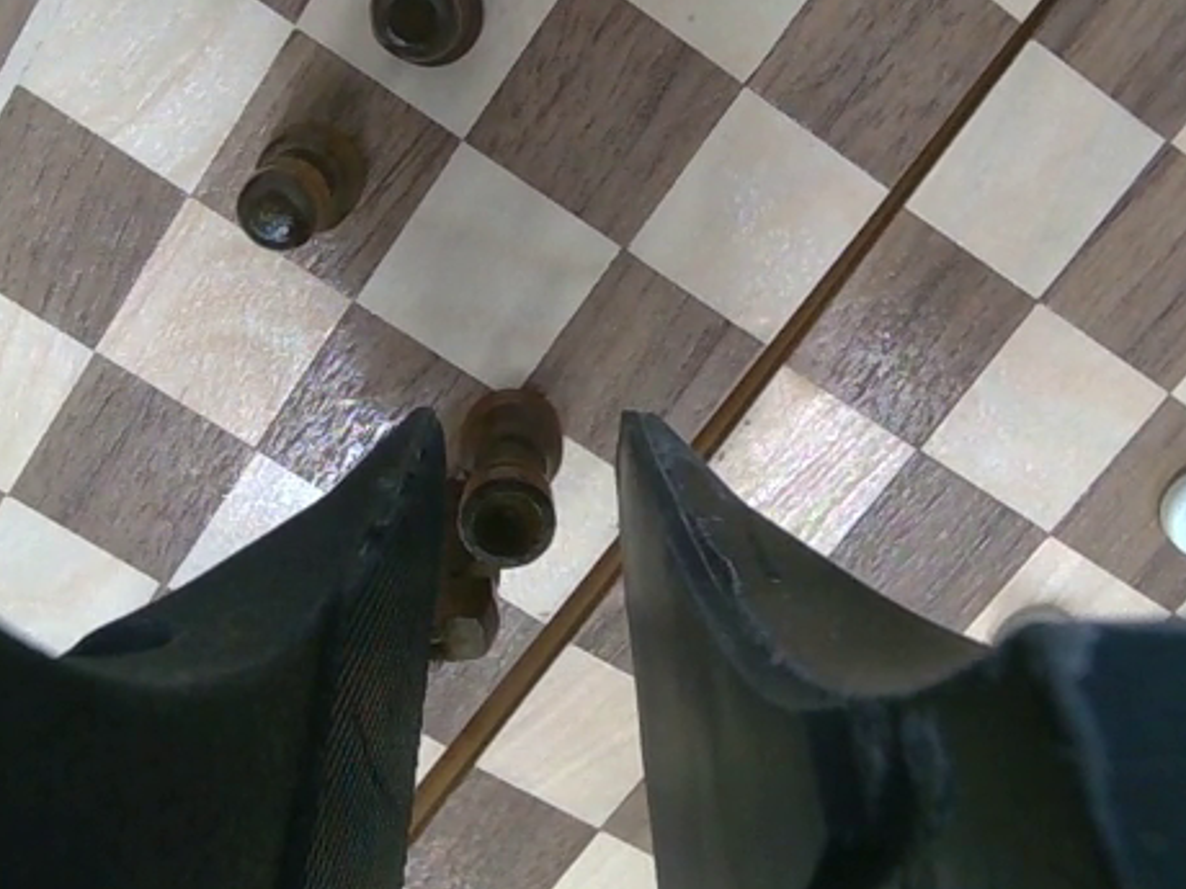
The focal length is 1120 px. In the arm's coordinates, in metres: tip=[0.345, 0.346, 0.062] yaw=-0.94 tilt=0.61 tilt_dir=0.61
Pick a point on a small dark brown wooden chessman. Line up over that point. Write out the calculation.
Small dark brown wooden chessman: pixel (426, 3)
Going straight down, the gripper lands at: (531, 366)
Error right in the picture ≈ -0.013 m
Error up in the picture ≈ 0.057 m
Picture right, in the arm's axes = (cos(yaw), sin(yaw)) = (cos(-0.94), sin(-0.94)) = (0.590, -0.808)
Picture up, in the arm's axes = (-sin(yaw), cos(yaw)) = (0.808, 0.590)
Move = error right · picture right + error up · picture up = -0.013 · (0.590, -0.808) + 0.057 · (0.808, 0.590) = (0.038, 0.044) m
Target = tip + move = (0.345, 0.346) + (0.038, 0.044) = (0.383, 0.390) m
Length of the move = √(0.038² + 0.044²) = 0.058 m
Lined up to begin with (within 0.02 m)? 0.058 ≥ 0.02, so no
